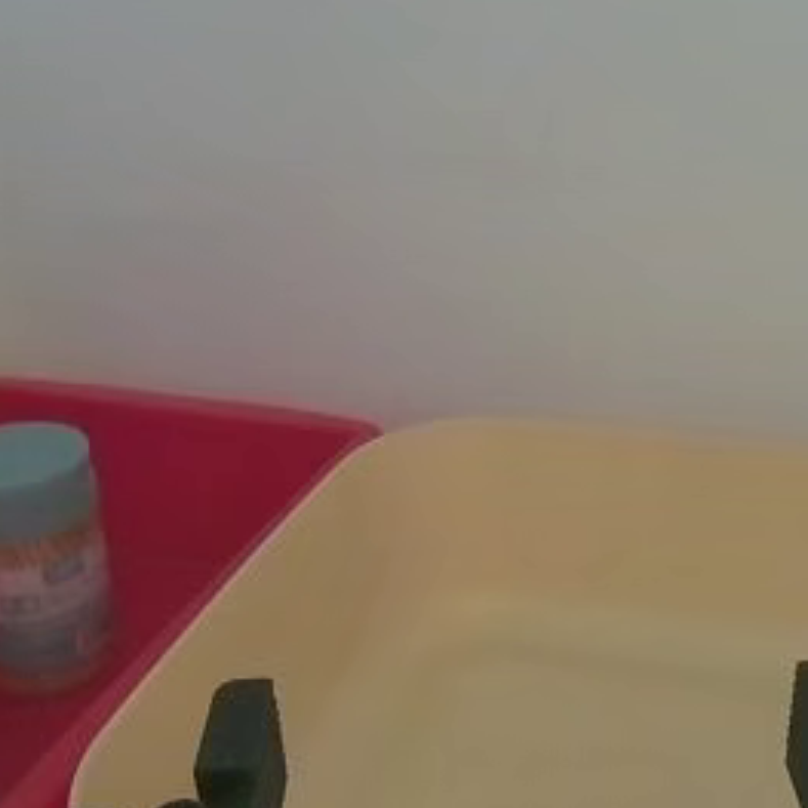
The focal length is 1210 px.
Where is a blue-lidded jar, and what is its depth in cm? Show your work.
Position in the image: (13, 483)
Endpoints: (2, 428), (61, 686)
Span in pixels = sqrt((61 - 2)**2 + (686 - 428)**2) = 265 px
Physical span ~ 8.6 cm
Depth = focal length * physical span / span in pixels = 1210 * 8.6 / 265 = 39.3 cm
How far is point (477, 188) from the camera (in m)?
0.421
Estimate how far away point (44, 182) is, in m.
0.478
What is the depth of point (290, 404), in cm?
48.3
